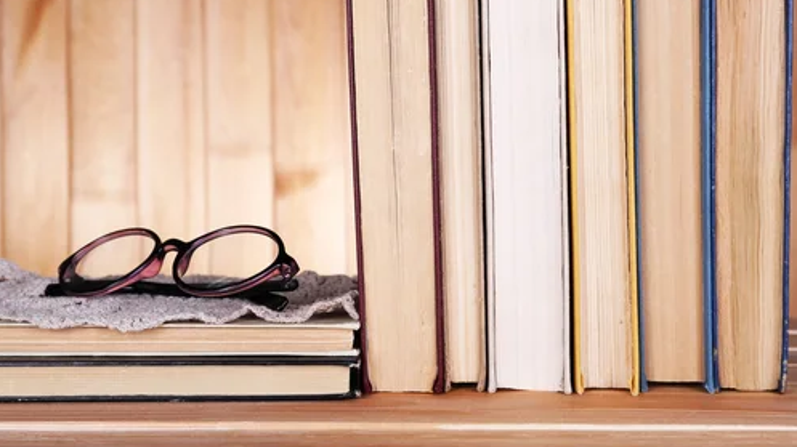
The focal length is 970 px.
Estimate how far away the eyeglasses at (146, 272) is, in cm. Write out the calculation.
Endpoints: (58, 265), (297, 280)
Actual size ≈ 15.7 cm
Size in pixels = √((297 − 58)² + (280 − 265)²) = 239 px
Depth = focal length × actual size / size in pixels = 970 × 15.7 / 239 = 63.7 cm
